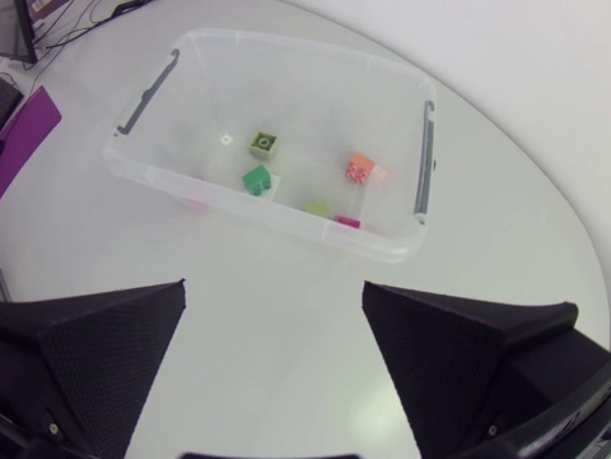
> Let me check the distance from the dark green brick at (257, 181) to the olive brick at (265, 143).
about 70mm
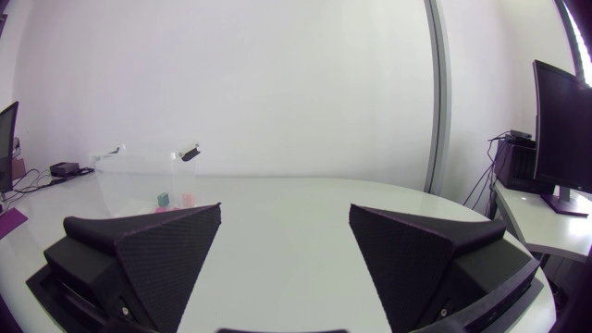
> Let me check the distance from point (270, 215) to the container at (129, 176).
about 341mm
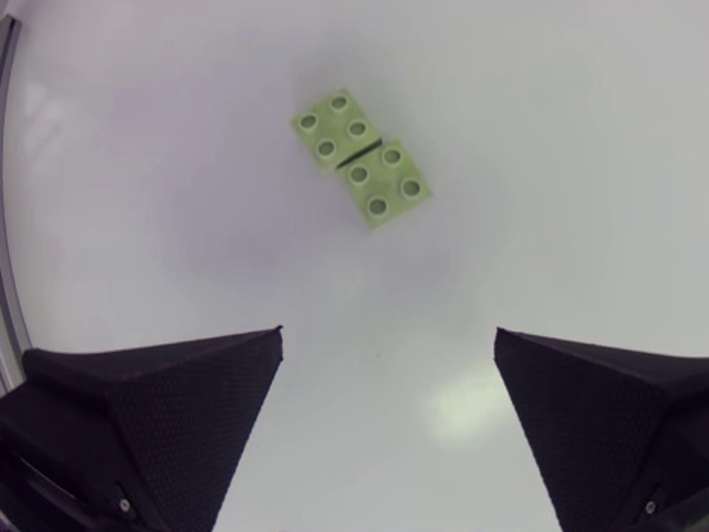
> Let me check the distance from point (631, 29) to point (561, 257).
about 191mm
